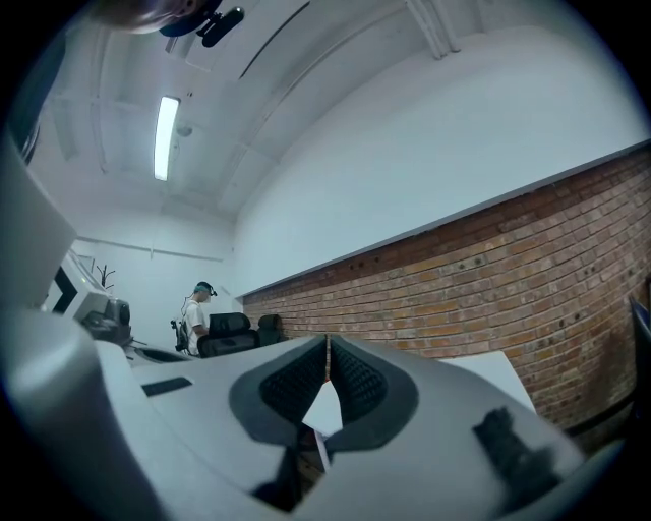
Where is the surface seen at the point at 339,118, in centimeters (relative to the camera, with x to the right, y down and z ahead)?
(10.8, -137.7, 119.1)

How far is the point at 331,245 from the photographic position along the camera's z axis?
1.045m

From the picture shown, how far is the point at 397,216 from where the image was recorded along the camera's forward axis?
75.5cm

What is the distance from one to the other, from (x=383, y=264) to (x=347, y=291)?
0.329m

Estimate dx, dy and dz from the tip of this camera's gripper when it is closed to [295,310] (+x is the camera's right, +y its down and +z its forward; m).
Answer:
(-0.312, 0.451, 1.337)

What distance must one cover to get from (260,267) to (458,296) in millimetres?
1868

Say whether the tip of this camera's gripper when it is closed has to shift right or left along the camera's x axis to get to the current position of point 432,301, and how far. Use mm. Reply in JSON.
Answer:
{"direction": "right", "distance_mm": 554}

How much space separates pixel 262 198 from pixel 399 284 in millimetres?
2127

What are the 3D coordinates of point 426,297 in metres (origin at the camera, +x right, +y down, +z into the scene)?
(0.524, 0.204, 0.725)

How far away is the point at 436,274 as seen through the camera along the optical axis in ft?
2.318

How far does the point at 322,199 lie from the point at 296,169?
0.718 metres

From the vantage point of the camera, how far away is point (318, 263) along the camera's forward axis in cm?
110.6

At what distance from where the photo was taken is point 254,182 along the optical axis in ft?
7.531

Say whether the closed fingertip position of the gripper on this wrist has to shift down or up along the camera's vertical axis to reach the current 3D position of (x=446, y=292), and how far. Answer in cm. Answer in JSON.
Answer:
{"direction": "down", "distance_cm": 11.6}

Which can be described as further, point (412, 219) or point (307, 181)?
point (307, 181)

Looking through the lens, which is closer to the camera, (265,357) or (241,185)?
(265,357)

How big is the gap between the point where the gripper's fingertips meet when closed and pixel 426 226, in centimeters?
78.4

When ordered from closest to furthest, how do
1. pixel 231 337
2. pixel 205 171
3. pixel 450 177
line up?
pixel 450 177, pixel 231 337, pixel 205 171

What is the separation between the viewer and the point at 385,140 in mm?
839

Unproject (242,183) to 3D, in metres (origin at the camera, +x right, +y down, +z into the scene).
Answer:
(-1.450, -1.285, 2.263)

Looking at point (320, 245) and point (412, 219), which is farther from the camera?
point (320, 245)

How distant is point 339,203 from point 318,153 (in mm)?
696

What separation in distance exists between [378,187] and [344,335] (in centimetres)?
100.7

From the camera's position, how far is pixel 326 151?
1.237m

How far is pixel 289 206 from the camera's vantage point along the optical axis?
4.927 feet

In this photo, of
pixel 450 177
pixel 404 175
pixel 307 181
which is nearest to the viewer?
pixel 450 177

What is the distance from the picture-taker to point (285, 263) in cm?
140.8
